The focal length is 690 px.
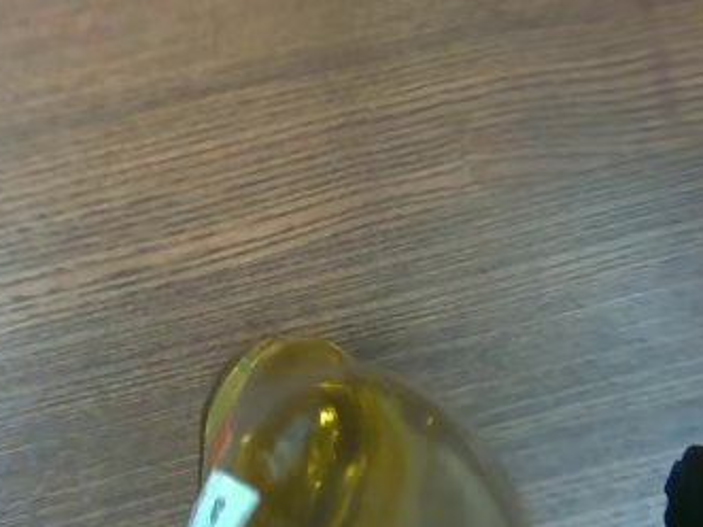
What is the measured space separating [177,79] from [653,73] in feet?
0.510

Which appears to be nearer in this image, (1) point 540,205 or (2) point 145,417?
(2) point 145,417

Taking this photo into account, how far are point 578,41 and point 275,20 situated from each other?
0.327 ft

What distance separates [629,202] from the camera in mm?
228

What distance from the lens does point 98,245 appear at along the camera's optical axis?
19.8cm

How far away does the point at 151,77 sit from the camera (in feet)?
0.669

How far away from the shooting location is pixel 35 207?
0.195 meters

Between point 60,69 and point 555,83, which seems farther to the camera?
point 555,83

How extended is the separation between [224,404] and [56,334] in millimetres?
52

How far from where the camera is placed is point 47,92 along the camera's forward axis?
0.198 meters

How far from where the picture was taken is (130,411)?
196mm

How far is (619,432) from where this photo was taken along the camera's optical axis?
8.74 inches

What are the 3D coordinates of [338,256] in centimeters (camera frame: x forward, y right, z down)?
(21.0, -0.4, -0.2)

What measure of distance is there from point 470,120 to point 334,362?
0.287 ft

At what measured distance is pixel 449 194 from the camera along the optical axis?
0.217 metres

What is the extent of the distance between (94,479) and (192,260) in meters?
0.068

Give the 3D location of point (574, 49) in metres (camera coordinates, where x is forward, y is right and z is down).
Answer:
(0.228, 0.073, -0.070)

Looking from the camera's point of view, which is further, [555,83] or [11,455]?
[555,83]

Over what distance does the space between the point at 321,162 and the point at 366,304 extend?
45mm

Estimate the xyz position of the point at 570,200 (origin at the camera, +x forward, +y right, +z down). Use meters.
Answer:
(0.224, 0.069, -0.020)

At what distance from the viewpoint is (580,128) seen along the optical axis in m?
0.227
